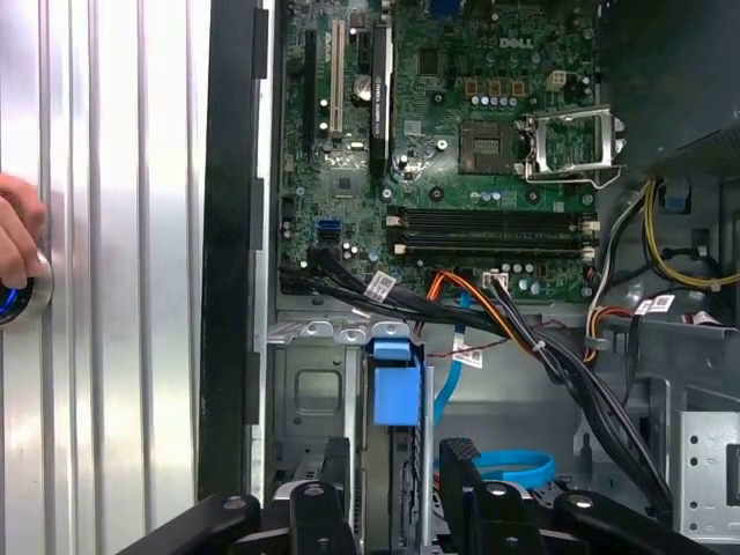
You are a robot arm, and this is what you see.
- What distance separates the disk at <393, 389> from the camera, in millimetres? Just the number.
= 214
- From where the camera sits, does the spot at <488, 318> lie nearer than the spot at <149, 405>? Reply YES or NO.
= YES
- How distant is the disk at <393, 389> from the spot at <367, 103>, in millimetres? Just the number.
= 233
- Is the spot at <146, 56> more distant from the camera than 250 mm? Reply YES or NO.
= YES
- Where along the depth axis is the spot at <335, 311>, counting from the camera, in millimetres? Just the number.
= 365
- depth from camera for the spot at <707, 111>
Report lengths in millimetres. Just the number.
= 255
